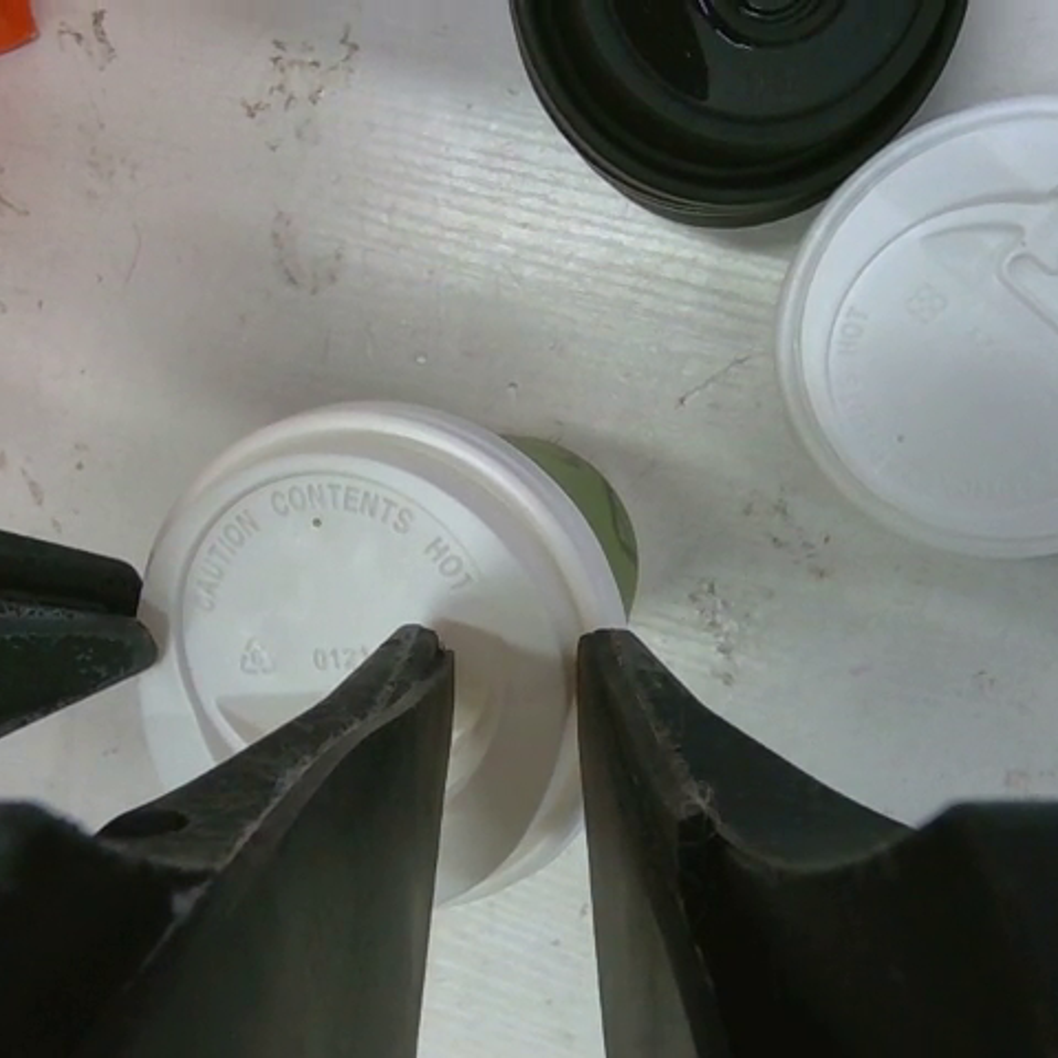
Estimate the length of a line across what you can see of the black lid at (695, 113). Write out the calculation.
Real span ≈ 7.0 cm
Opposite edges: (549, 113), (911, 113)
Apparent span = 911 − 549 = 362 px
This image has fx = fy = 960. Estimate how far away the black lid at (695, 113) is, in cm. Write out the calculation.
Depth = focal length × real span ÷ apparent span = 960 × 7.0 ÷ 362 = 18.6 cm
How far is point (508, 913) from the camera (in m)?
0.291
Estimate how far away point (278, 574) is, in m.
0.156
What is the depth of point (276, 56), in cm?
26.3
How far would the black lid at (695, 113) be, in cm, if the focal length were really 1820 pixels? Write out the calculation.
Depth = focal length × real span ÷ apparent span = 1820 × 7.0 ÷ 362 = 35.2 cm
